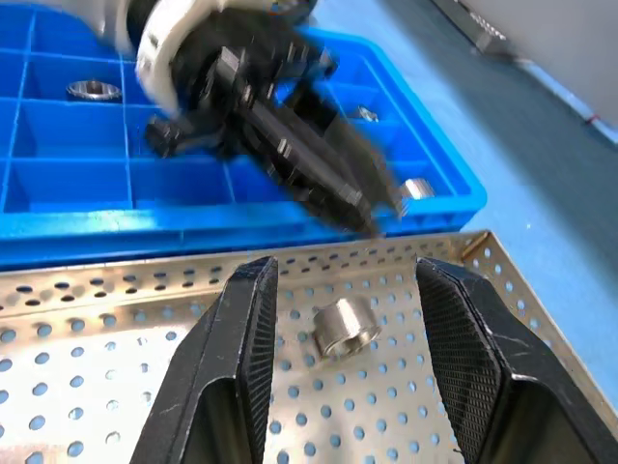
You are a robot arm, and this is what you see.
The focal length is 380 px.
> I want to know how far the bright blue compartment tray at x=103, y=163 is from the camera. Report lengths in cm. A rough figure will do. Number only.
21
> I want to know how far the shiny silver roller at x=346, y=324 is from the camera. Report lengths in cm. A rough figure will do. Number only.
21
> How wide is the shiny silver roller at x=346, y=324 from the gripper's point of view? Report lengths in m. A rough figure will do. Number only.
0.04
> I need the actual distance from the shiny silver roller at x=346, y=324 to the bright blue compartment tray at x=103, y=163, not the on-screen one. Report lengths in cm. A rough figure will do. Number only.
16
